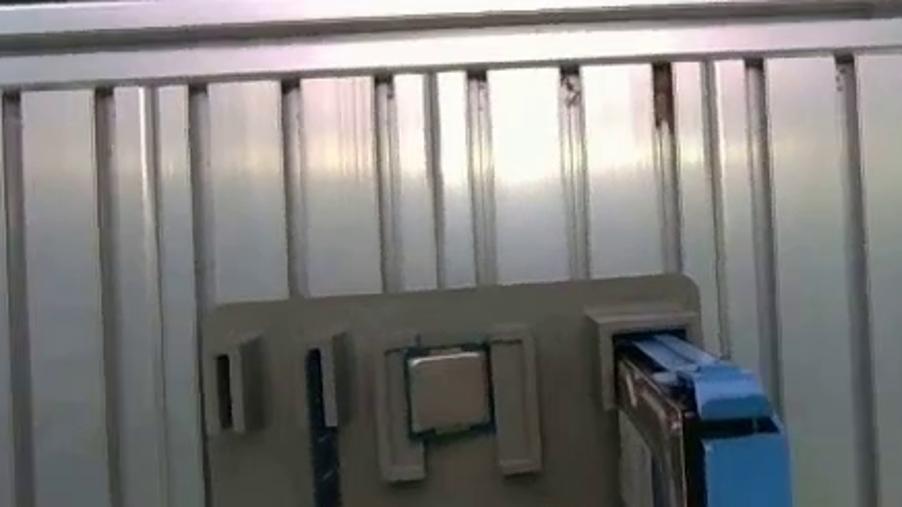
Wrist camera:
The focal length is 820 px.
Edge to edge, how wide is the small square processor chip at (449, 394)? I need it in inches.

1.3 inches

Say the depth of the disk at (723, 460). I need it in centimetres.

19.1 centimetres

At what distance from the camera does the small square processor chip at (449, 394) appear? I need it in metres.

0.332 metres

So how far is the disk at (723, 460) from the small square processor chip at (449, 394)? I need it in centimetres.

16.2 centimetres

